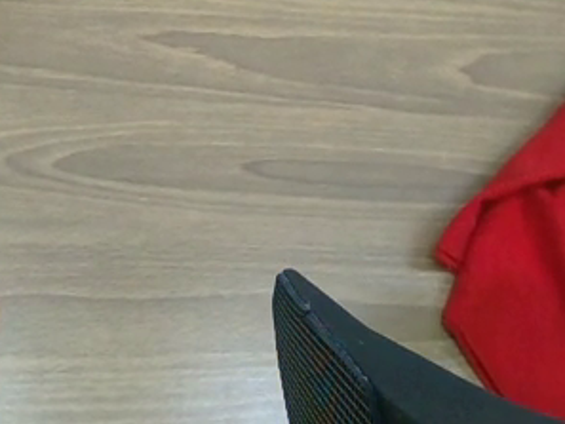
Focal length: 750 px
From where this photo was taken, how far away is the surface at <493, 67>? Reply in plain English. The depth of the surface at <493, 67> is 46.6 cm.
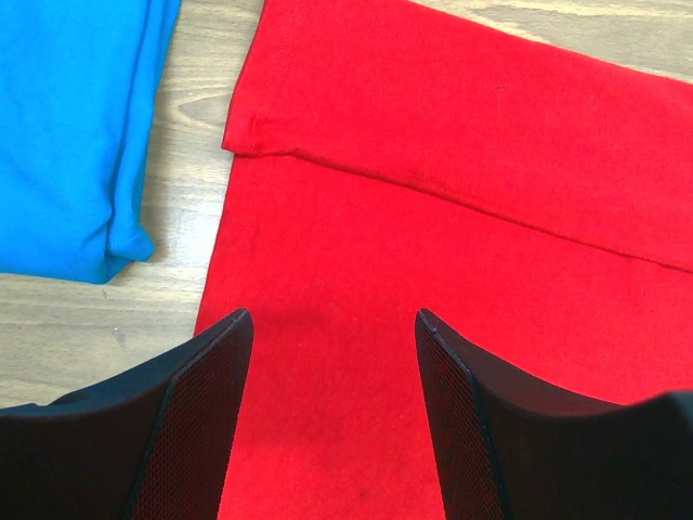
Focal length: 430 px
From where this photo was taken, how far away is the red cloth at <433, 217>? Reply in plain English. The depth of the red cloth at <433, 217> is 24.8 cm.
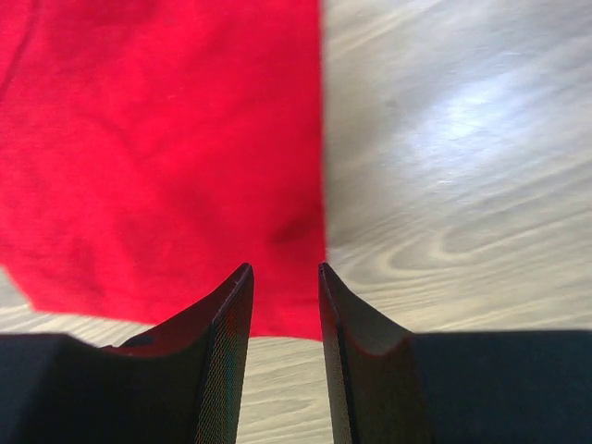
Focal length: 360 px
From where this photo was taken, how far away is the surface at <228, 388>? Reply in plain English. The depth of the surface at <228, 388> is 9.7 cm.
